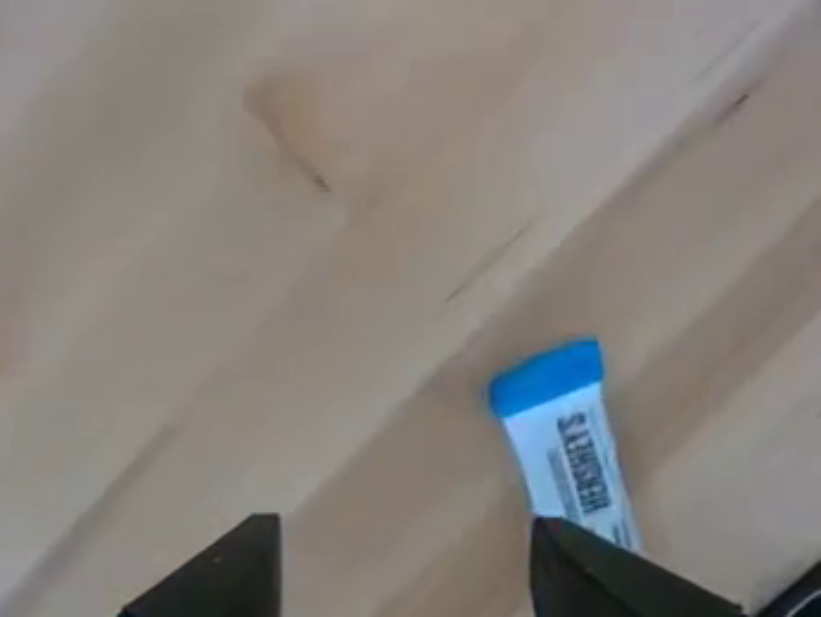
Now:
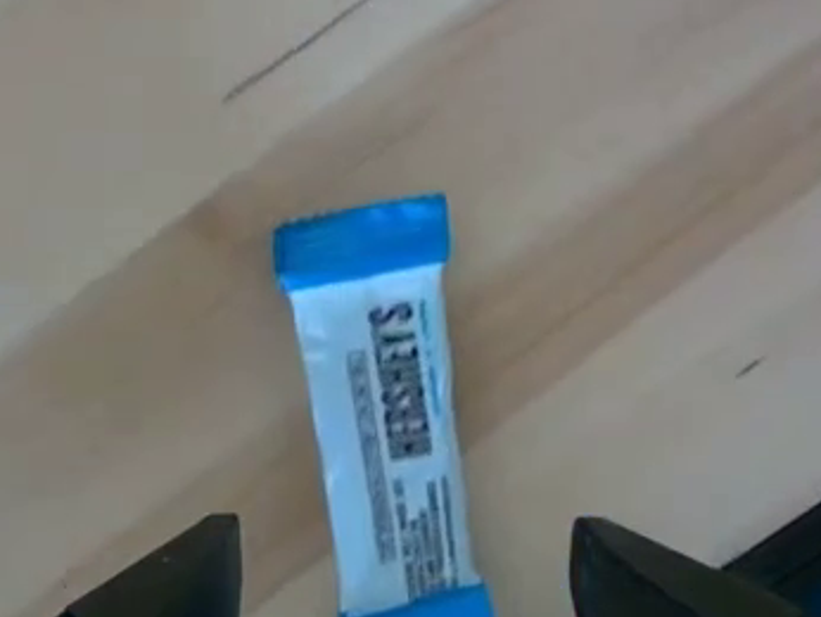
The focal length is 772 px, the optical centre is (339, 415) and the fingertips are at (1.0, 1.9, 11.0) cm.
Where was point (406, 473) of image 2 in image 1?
[596, 519]
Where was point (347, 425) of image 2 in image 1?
[553, 498]
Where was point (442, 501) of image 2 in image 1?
[623, 534]
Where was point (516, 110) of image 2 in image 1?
[634, 272]
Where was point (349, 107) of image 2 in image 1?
[525, 293]
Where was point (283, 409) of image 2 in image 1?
[504, 490]
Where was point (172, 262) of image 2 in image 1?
[421, 415]
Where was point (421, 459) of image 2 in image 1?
[604, 509]
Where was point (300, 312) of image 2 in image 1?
[512, 429]
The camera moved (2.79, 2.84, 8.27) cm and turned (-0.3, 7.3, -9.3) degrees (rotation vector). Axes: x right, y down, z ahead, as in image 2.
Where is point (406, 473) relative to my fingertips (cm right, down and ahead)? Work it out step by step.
Match in image 1: (596, 519)
Lens distortion: small
Corrected for the turn = (596, 519) rotated by (0.3, -7.3, 9.3) degrees = (472, 543)
Shift in y = 543 − 473 = 70 px
Pixels from centre = 543 − 415 = 128 px
Depth = (focal length × move down − pixels from centre × move ahead) / shift = (772 × 2.84 − 128 × 8.27) / 70 = (2192.48 − 1058.56) / 70 = 1133.92 / 70 = 16.2 cm
Right of the camera = (x − centre x) × depth / focal length = (406 − 339) × 16.2 / 772 = 1.4 cm
Down from the camera = (y − centre y) × depth / focal length = (473 − 415) × 16.2 / 772 = 1.2 cm
Offset = (right, down, depth) − fingertips = (1.4, 1.2, 16.2) − (1.0, 1.9, 11.0) = (0.4, -0.7, 5.2) cm
Between the fingers? no
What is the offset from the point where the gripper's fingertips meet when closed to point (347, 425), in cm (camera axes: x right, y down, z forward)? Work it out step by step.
Match in image 1: (553, 498)
Lens distortion: small
Corrected for the turn = (553, 498) rotated by (0.3, -7.3, 9.3) degrees = (435, 517)
Shift in y = 517 − 425 = 92 px
Pixels from centre = 517 − 415 = 102 px
Depth = (focal length × move down − pixels from centre × move ahead) / shift = (772 × 2.84 − 102 × 8.27) / 92 = (2192.48 − 843.54) / 92 = 1348.94 / 92 = 14.7 cm
Right of the camera = (x − centre x) × depth / focal length = (347 − 339) × 14.7 / 772 = 0.2 cm
Down from the camera = (y − centre y) × depth / focal length = (425 − 415) × 14.7 / 772 = 0.2 cm
Offset = (right, down, depth) − fingertips = (0.2, 0.2, 14.7) − (1.0, 1.9, 11.0) = (-0.8, -1.7, 3.7) cm
Between the fingers? no
